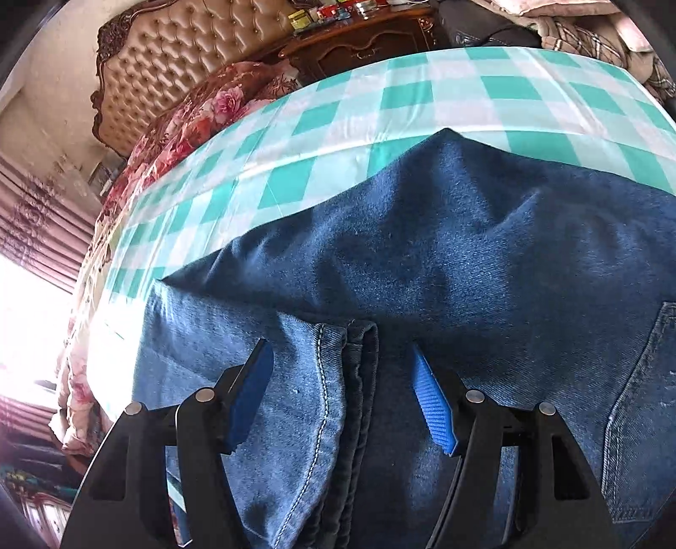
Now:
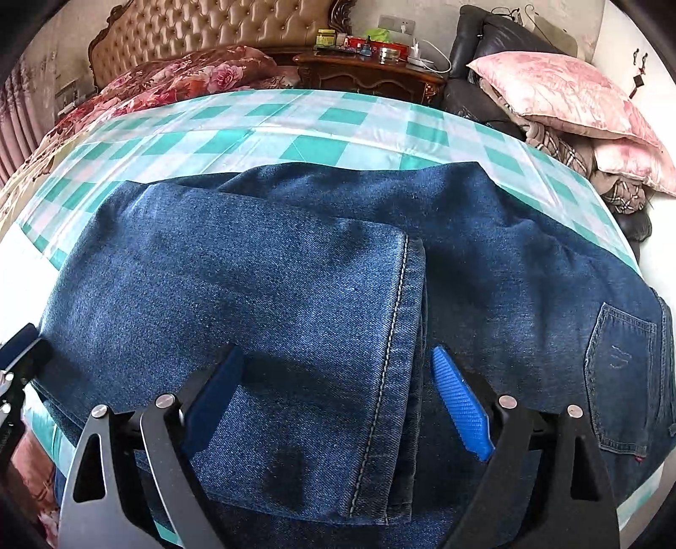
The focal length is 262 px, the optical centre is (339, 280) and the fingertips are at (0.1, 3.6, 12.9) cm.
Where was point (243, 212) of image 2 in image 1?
[217, 319]
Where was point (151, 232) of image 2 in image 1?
[175, 332]
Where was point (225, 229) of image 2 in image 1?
[212, 333]
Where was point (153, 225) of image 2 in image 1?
[174, 326]
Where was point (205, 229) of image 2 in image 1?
[201, 333]
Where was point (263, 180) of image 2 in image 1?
[235, 256]
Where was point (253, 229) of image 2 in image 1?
[227, 335]
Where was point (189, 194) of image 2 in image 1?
[185, 302]
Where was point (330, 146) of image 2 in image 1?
[298, 172]
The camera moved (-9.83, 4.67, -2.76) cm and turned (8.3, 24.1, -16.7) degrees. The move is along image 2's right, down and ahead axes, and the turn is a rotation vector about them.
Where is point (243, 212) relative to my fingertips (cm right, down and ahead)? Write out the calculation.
Match in image 1: (217, 319)
Lens distortion: small
With the camera's turn undone = (217, 319) rotated by (-8.3, -24.1, 16.7) degrees = (14, 309)
Parallax in x = 14 − 243 = -229 px
Pixels from centre = 14 − 339 = -325 px
Depth = (focal length × move right − pixels from centre × move ahead) ÷ parallax = (262 × (-9.83) − (-325) × (-2.76)) ÷ (-229) = (-2575.46 − 897) ÷ (-229) = -3472.46 ÷ (-229) = 15.2 cm
Right of the camera ≈ -6.0 cm
Down from the camera ≈ -4.3 cm
Offset = (right, down, depth) − fingertips = (-6.0, -4.3, 15.2) − (0.1, 3.6, 12.9) = (-6.1, -7.9, 2.3) cm
Would the fingertips close on that exact spot? no
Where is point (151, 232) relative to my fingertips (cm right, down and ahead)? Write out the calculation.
Match in image 1: (175, 332)
Lens distortion: too large to triangulate
Depth by eye ≈ 14.4 cm
Right of the camera ≈ -13.0 cm
Down from the camera ≈ -3.3 cm
Offset = (right, down, depth) − fingertips = (-13.0, -3.3, 14.4) − (0.1, 3.6, 12.9) = (-13.1, -6.9, 1.5) cm
Would the fingertips close on that exact spot? no
